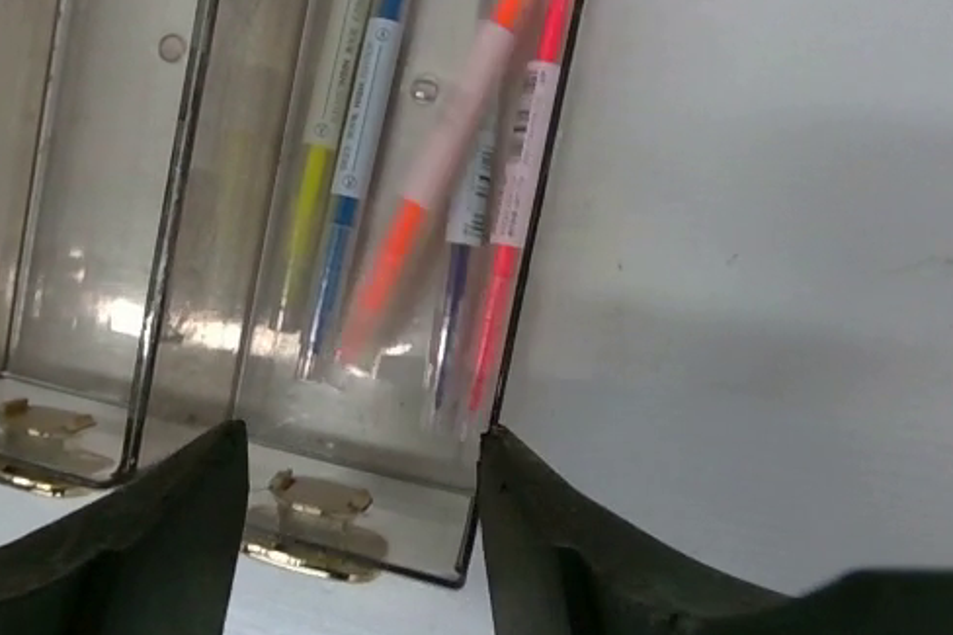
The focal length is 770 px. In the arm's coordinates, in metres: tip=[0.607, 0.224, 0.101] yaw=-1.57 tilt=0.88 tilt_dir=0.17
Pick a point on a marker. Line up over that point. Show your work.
Marker: pixel (383, 36)
Spot straight below the gripper: (423, 407)
Gap right in the image ≈ -0.010 m
Gap up in the image ≈ 0.102 m
Image right, in the arm's axes = (cos(yaw), sin(yaw)) = (cos(-1.57), sin(-1.57)) = (0.001, -1.000)
Image up, in the arm's axes = (-sin(yaw), cos(yaw)) = (1.000, 0.001)
Move = gap right × image right + gap up × image up = -0.010 × (0.001, -1.000) + 0.102 × (1.000, 0.001) = (0.102, 0.010) m
Target = tip + move = (0.607, 0.224) + (0.102, 0.010) = (0.709, 0.234) m
Distance to move = √(0.102² + 0.010²) = 0.102 m
Lined up already (within 0.02 m)? 0.102 ≥ 0.02, so no
